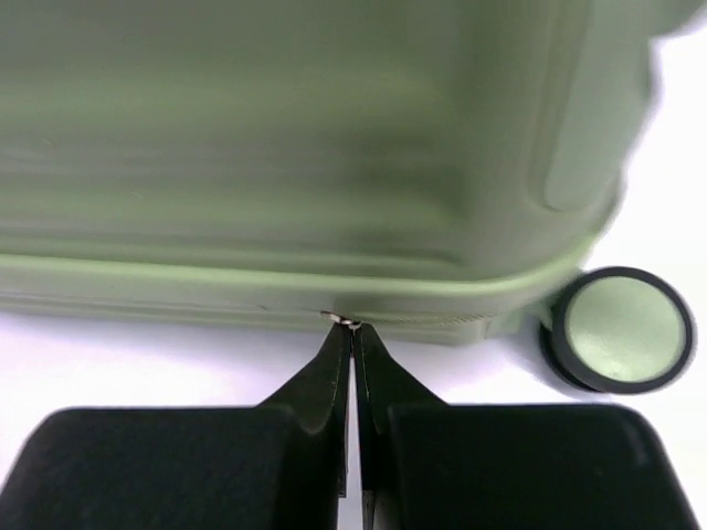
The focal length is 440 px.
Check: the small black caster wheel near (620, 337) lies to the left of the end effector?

no

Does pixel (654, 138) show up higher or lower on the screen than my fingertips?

Pixel (654, 138) is higher in the shot.

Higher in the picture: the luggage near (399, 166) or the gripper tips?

The luggage near (399, 166) is higher in the picture.

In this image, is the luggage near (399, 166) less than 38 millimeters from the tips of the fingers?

no

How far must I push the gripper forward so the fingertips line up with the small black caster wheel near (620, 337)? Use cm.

Around 1.5 centimeters forward.

